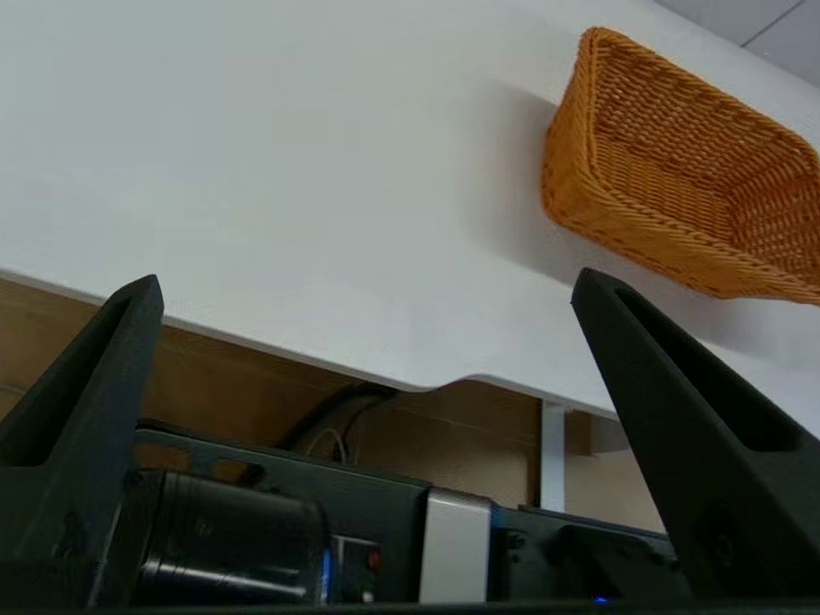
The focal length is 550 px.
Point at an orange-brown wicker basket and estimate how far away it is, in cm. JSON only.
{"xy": [690, 170], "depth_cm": 57.1}
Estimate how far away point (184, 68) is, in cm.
41.7
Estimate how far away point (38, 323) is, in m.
1.073
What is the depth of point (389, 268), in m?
0.428
